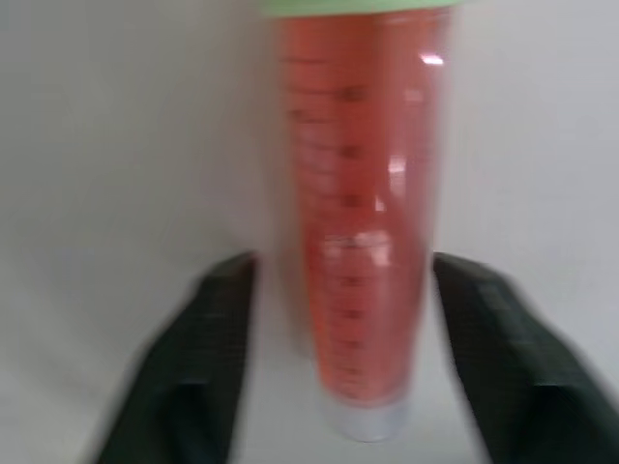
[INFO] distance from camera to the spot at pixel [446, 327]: 9.2 centimeters
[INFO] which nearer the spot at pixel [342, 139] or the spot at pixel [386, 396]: the spot at pixel [342, 139]
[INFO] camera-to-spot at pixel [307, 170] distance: 7.8 centimeters
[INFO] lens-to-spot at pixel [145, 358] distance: 6.9 centimeters
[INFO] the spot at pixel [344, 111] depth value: 6.7 centimeters
